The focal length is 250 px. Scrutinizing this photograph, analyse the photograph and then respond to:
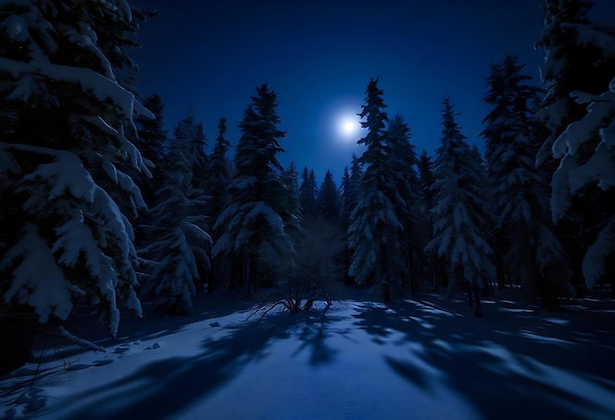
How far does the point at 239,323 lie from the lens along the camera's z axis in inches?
397

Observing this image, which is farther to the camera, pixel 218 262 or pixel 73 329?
pixel 218 262

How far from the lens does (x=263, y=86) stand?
19.8m

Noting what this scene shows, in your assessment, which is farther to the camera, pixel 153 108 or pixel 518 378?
pixel 153 108

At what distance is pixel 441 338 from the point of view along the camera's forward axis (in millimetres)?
7762

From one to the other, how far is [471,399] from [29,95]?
27.9 ft

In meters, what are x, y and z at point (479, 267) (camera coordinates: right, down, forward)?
(9.42, 3.14, 13.65)

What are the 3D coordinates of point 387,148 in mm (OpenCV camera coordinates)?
(6016, -4613, 18766)

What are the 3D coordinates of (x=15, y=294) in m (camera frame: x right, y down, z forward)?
(-4.33, 1.26, 3.70)

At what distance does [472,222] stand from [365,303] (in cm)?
824

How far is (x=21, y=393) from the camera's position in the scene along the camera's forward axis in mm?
4035

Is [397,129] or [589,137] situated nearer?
[589,137]

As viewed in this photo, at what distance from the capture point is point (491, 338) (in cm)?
780

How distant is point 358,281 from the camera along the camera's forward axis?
58.1 feet

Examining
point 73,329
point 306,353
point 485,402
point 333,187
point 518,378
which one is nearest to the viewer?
point 485,402

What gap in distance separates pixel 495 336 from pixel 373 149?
45.5 ft

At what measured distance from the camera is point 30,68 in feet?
13.7

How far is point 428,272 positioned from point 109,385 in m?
44.1

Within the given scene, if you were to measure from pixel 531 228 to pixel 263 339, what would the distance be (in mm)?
15584

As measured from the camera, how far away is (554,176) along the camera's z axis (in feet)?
22.7

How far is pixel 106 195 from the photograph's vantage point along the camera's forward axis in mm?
4719

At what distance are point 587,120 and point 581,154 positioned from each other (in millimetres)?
1966

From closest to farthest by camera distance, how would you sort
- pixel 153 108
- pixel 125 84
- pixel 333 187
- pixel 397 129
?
pixel 125 84, pixel 153 108, pixel 397 129, pixel 333 187
